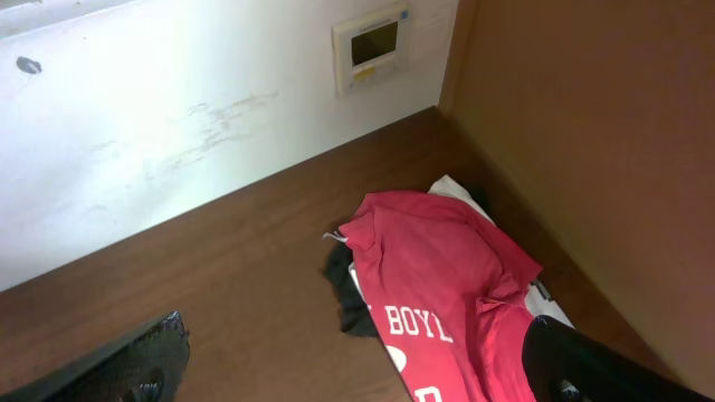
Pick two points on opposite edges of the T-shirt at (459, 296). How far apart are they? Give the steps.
Physical size: about 23.9 cm
Edge pixels: (364, 296), (524, 296)
Apparent size = 524 - 364 = 160 px
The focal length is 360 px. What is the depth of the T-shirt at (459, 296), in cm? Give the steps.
Distance from the camera = focal length * physical size / apparent size = 360 * 23.9 / 160 = 53.8 cm
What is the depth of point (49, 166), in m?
0.460
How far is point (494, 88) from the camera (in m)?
0.638
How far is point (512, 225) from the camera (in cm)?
64.4
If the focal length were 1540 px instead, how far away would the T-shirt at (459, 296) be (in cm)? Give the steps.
Distance from the camera = focal length * physical size / apparent size = 1540 * 23.9 / 160 = 230.0 cm
